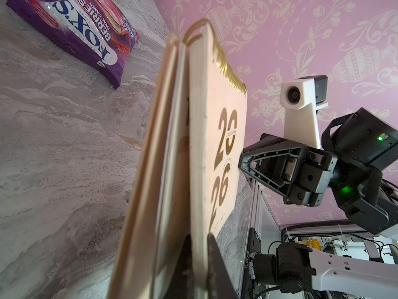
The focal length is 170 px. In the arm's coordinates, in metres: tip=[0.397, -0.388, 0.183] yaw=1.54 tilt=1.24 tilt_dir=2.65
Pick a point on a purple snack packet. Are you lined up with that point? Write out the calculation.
Purple snack packet: at (80, 33)
Where the gripper would land if it went straight down: (79, 248)
Gap right in the image ≈ -0.090 m
Gap up in the image ≈ 0.226 m
Image right, in the arm's axes = (cos(yaw), sin(yaw)) = (cos(1.54), sin(1.54)) = (0.031, 1.000)
Image up, in the arm's axes = (-sin(yaw), cos(yaw)) = (-1.000, 0.031)
Move = gap right × image right + gap up × image up = -0.090 × (0.031, 1.000) + 0.226 × (-1.000, 0.031) = (-0.229, -0.083) m
Goal = tip + move = (0.397, -0.388) + (-0.229, -0.083) = (0.168, -0.471) m
Distance to move = √((-0.229)² + (-0.083)²) = 0.244 m
Lined up (within 0.02 m)? 0.244 ≥ 0.02, so no
